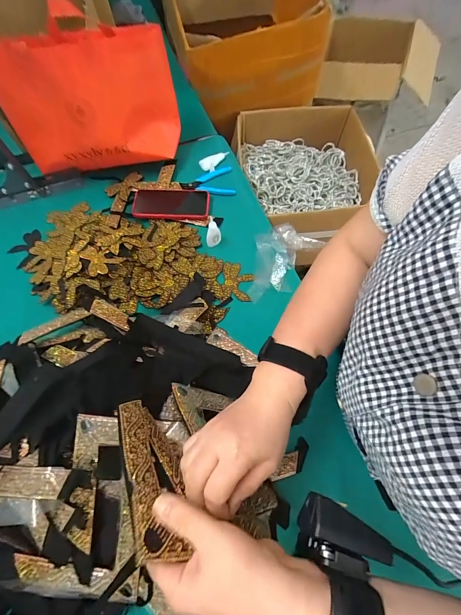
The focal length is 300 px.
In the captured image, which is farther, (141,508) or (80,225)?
(80,225)

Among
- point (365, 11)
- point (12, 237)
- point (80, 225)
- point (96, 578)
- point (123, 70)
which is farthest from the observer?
point (365, 11)

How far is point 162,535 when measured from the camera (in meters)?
0.227

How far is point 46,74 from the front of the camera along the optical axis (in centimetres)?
51.4

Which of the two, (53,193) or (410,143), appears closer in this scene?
(53,193)

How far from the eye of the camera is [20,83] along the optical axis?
0.517 metres

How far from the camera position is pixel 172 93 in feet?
2.019

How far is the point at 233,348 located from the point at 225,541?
32.1cm

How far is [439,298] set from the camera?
185 millimetres

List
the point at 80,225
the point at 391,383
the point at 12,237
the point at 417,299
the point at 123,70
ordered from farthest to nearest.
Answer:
the point at 12,237, the point at 80,225, the point at 123,70, the point at 391,383, the point at 417,299

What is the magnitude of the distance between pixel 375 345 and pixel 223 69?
89.3 cm

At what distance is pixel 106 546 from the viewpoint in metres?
0.350

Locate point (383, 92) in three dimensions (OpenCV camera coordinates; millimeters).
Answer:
(576, -807, 1113)

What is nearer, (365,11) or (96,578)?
(96,578)

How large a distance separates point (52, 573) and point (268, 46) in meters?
1.078

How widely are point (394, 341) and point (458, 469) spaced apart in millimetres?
80

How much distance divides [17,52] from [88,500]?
68.3 centimetres

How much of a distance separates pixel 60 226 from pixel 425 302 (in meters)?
0.679

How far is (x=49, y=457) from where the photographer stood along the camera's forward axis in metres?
0.334

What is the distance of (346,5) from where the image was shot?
4.995 feet

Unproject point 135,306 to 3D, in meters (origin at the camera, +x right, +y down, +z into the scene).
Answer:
(-0.182, -0.001, 0.564)

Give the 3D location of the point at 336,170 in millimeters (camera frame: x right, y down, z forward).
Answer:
(341, -441, 955)

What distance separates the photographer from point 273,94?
92.7 centimetres
